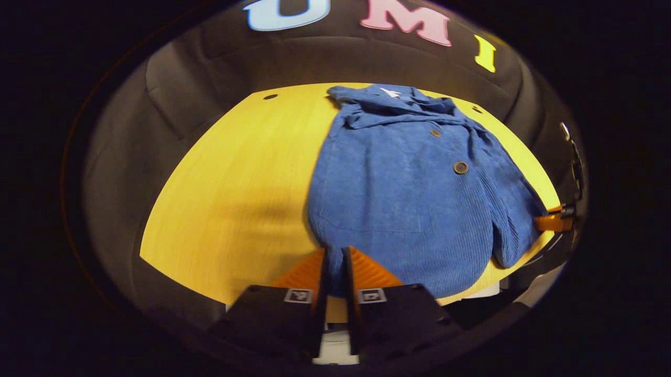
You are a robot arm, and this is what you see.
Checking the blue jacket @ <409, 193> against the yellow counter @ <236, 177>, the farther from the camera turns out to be the yellow counter.
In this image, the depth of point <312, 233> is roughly 18 cm.
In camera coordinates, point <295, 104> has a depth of 41 cm.
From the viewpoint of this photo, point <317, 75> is 52 cm away.
